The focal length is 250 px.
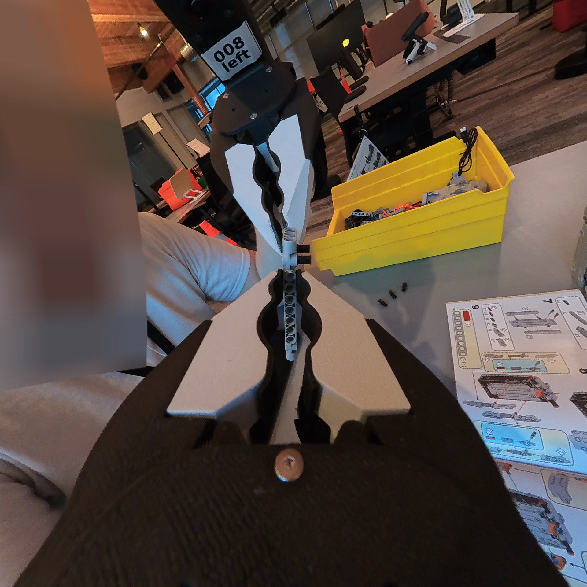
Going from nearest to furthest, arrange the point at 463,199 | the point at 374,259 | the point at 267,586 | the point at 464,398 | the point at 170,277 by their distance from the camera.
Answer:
the point at 267,586
the point at 464,398
the point at 463,199
the point at 170,277
the point at 374,259

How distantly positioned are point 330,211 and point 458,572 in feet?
8.527

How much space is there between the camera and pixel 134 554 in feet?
0.130

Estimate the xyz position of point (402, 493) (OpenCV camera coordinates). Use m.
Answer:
(0.020, 0.038, 0.046)

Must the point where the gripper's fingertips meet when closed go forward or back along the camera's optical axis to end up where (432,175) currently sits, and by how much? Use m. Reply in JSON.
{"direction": "forward", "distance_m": 0.334}

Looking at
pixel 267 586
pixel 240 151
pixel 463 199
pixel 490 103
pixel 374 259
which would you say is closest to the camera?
pixel 267 586

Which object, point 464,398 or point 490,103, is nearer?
point 464,398

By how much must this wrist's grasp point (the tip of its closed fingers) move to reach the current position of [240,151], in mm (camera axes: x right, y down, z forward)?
(-40, -96, 37)

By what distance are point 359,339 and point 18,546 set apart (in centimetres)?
31.9

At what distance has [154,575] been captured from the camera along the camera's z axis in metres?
0.038

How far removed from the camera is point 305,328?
0.360 ft

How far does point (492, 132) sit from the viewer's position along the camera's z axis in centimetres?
197.0

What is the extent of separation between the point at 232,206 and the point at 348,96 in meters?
1.407

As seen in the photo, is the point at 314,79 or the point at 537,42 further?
the point at 537,42

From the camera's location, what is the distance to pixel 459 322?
308 millimetres

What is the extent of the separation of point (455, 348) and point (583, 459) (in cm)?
12.2

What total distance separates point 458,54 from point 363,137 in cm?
47.0

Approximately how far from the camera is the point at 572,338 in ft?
0.782

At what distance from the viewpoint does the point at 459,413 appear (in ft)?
0.208

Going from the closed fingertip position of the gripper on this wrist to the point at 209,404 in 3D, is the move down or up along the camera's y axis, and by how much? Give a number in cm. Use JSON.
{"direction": "down", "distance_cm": 4.3}

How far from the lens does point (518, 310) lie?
28.4 cm

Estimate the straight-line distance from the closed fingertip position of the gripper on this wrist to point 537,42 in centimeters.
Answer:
485.9

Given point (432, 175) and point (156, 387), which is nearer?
point (156, 387)

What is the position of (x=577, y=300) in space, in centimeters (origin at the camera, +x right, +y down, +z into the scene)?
(30.2, 0.7, 26.2)

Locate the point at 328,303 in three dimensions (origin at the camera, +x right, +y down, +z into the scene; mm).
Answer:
(15, 4, 104)

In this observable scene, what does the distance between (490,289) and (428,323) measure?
88 millimetres

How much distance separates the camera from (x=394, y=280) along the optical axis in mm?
415
